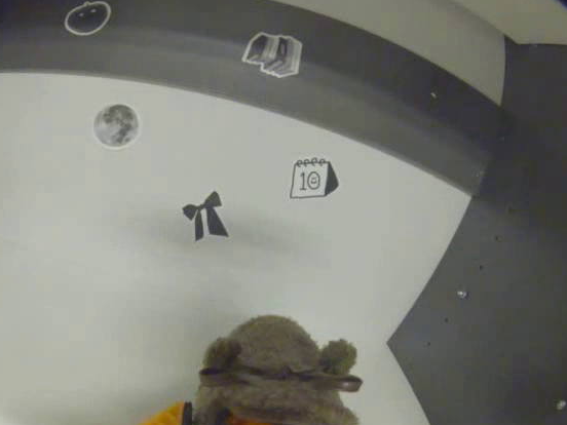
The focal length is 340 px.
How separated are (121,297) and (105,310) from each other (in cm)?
2.5

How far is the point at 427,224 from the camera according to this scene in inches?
11.60

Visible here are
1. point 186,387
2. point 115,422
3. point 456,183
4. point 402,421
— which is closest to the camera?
point 115,422

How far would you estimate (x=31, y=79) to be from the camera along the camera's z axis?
0.205 m

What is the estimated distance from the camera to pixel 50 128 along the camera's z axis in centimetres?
22.3

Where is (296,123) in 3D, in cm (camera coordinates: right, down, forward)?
(1.3, -8.1, 25.6)

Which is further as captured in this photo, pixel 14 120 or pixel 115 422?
pixel 14 120

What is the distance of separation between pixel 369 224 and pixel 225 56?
19.7 cm

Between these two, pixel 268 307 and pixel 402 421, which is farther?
pixel 268 307

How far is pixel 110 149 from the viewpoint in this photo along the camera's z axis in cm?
23.9

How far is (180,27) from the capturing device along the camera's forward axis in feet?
0.715

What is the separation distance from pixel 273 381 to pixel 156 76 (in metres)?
0.249

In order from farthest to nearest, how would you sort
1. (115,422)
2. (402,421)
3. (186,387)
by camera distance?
(402,421)
(186,387)
(115,422)

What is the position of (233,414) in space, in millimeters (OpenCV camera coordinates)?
(-16, 91, 107)

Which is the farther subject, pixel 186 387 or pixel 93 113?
pixel 93 113

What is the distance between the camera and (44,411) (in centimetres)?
10.8

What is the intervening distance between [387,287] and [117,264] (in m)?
0.261

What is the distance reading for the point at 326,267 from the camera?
29.5 cm

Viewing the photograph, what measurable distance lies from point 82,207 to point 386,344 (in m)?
0.348

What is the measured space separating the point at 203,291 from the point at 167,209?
9.1 centimetres

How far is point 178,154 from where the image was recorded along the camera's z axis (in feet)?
0.818

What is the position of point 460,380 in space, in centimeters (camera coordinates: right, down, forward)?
(15.8, 13.9, 20.9)

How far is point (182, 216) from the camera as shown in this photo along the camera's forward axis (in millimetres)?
264
